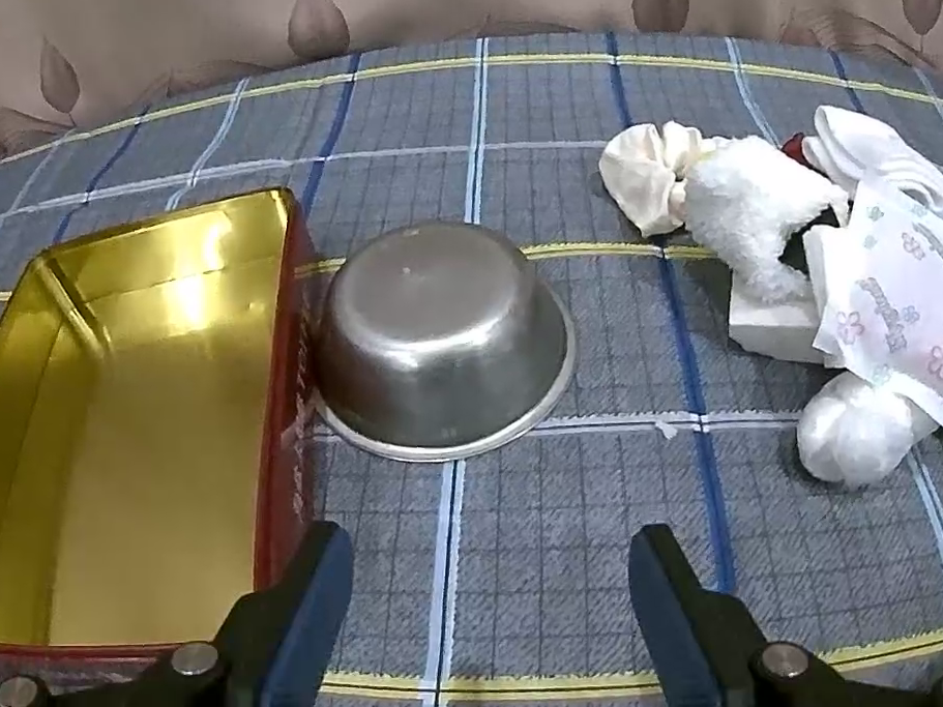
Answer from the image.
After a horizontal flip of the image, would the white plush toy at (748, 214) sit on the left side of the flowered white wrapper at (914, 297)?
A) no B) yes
A
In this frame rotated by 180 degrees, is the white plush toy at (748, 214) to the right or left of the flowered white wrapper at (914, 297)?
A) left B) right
B
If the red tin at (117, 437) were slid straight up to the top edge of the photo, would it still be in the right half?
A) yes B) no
B
